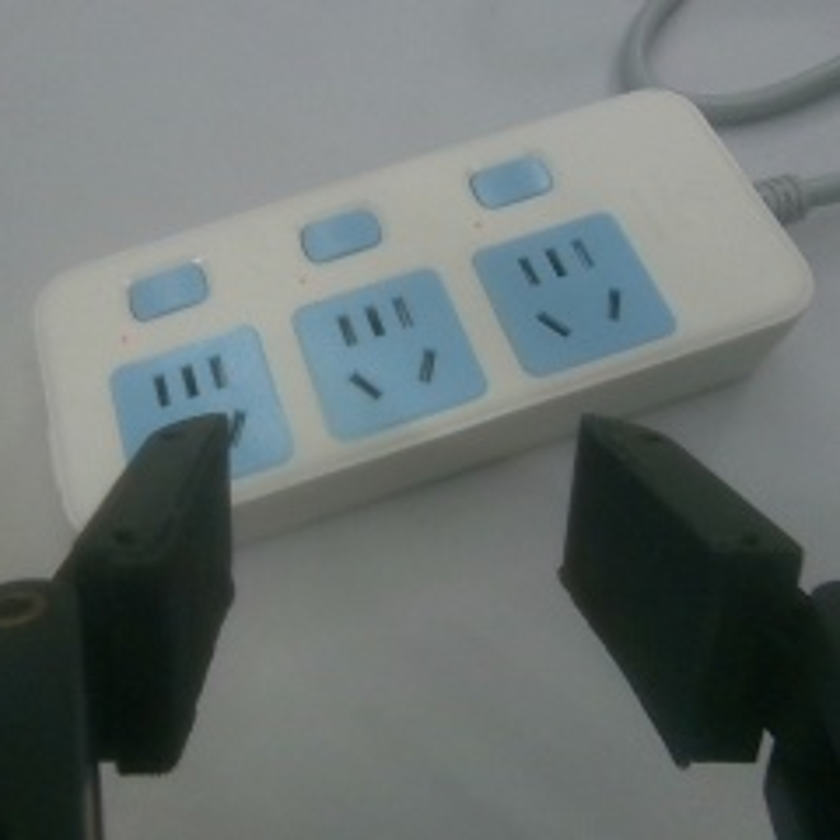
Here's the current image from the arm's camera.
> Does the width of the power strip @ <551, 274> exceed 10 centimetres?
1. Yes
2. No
2
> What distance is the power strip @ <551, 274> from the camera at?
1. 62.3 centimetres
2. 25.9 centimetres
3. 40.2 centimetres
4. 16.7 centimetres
4
